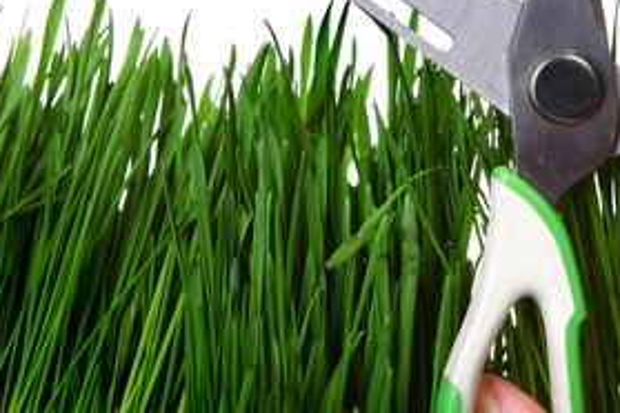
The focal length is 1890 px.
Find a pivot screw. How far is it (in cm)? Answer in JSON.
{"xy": [565, 89], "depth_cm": 34.1}
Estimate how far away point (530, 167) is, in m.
0.338
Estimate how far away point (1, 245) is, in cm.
35.6
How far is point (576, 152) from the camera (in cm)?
34.0
